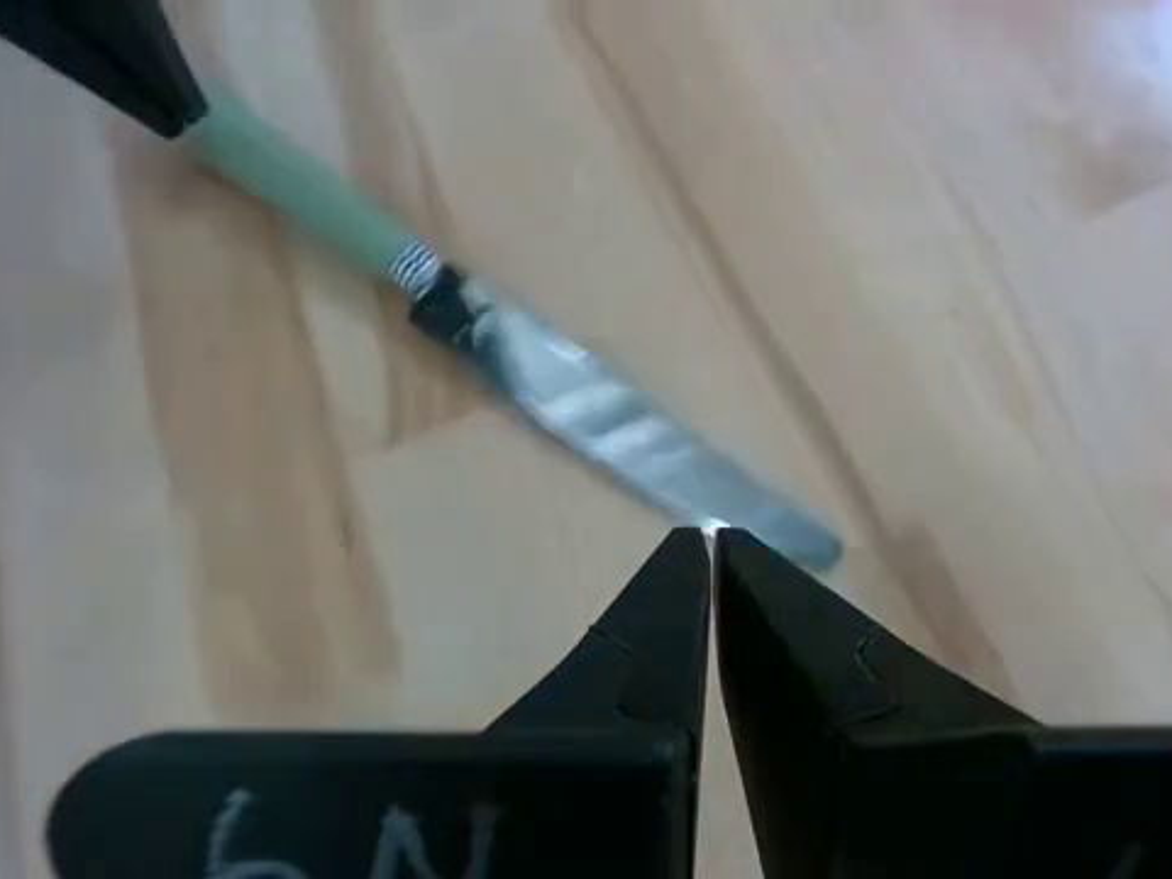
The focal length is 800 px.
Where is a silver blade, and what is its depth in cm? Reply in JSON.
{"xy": [562, 387], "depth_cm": 18.4}
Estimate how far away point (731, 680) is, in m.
0.094
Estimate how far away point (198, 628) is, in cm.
17.5
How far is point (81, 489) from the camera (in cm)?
19.0
